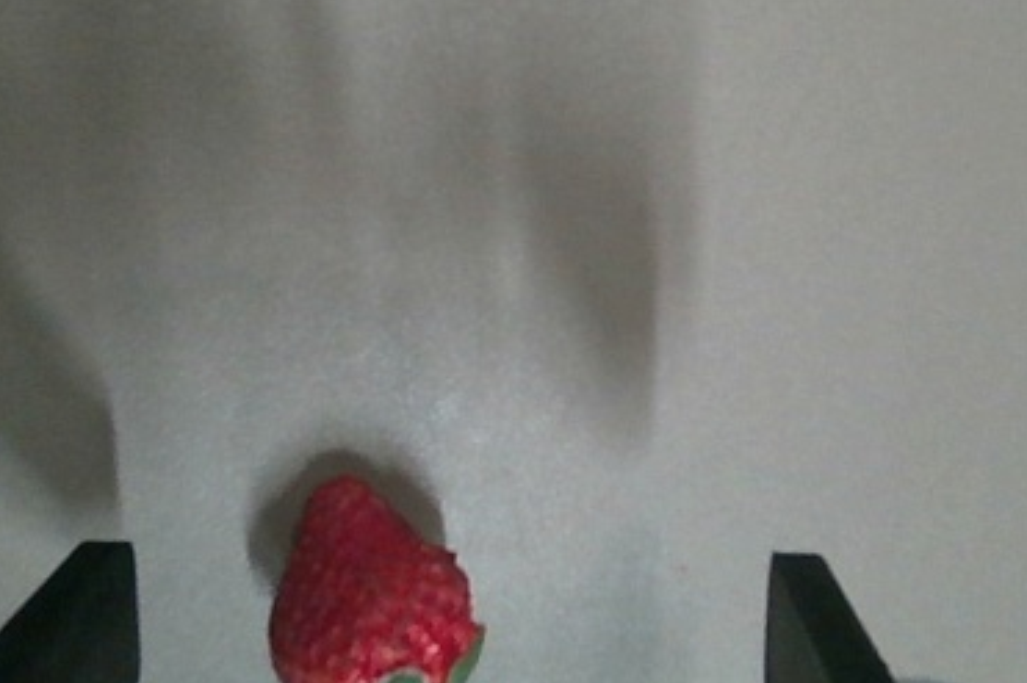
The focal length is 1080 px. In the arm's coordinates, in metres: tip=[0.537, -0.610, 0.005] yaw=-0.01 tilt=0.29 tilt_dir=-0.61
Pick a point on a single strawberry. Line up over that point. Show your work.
Single strawberry: pixel (369, 620)
Going straight down, the gripper lands at: (453, 616)
Offset right in the picture ≈ -0.014 m
Offset up in the picture ≈ 0.007 m
Picture right, in the arm's axes = (cos(yaw), sin(yaw)) = (cos(-0.01), sin(-0.01)) = (1.000, -0.010)
Picture up, in the arm's axes = (-sin(yaw), cos(yaw)) = (0.010, 1.000)
Move = offset right * picture right + offset up * picture up = -0.014 * (1.000, -0.010) + 0.007 * (0.010, 1.000) = (-0.014, 0.007) m
Target = tip + move = (0.537, -0.610) + (-0.014, 0.007) = (0.523, -0.603) m
Distance to move = sqrt((-0.014)^2 + 0.007^2) = 0.016 m
Lined up to begin with (within 0.02 m)? 0.016 < 0.02, so yes
